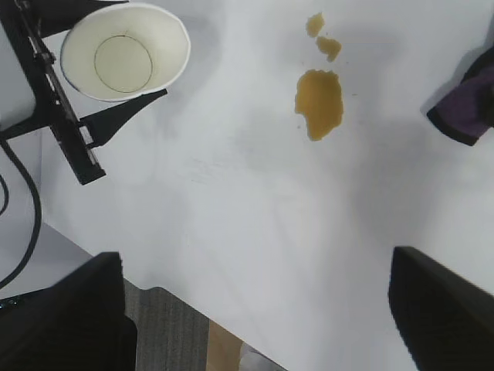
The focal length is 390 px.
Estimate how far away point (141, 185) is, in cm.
53.6
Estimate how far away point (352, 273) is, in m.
0.341
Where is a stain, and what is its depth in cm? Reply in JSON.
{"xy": [318, 100], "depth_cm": 35.9}
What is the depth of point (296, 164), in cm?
37.6
